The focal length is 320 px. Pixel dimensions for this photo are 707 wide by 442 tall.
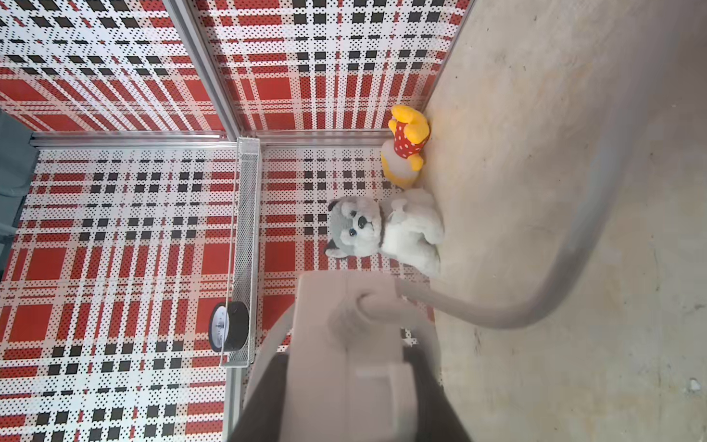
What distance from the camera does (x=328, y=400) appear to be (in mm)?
80

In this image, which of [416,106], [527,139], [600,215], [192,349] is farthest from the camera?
[416,106]

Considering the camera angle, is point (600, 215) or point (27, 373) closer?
point (600, 215)

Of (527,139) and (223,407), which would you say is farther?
(223,407)

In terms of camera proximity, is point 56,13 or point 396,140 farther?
point 396,140

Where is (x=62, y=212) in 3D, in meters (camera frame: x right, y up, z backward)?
(-0.697, 0.021, -0.748)

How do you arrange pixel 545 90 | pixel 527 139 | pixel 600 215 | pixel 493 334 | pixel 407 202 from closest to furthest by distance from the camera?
1. pixel 600 215
2. pixel 545 90
3. pixel 527 139
4. pixel 493 334
5. pixel 407 202

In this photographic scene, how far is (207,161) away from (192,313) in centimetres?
35.2

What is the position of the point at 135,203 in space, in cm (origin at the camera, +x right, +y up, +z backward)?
(-53.7, 4.2, -77.5)

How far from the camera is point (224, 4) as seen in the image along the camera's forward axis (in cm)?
49.5

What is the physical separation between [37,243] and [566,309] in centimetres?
101.4

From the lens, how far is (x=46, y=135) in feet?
2.522

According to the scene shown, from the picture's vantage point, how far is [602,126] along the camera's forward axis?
0.902 ft

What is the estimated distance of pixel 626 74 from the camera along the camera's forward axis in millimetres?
250

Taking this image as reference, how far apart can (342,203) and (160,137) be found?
0.528 meters

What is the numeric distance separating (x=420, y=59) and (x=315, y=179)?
36.8 cm

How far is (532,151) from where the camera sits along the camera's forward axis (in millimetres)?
365

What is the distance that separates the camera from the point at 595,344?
299 mm

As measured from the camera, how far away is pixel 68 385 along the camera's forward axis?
658mm

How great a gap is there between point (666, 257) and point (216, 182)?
0.822 meters

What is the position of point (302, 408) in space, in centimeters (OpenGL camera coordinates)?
(-1.2, -4.1, -8.0)

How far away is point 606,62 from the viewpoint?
0.265 m

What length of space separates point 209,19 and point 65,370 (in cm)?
71.0
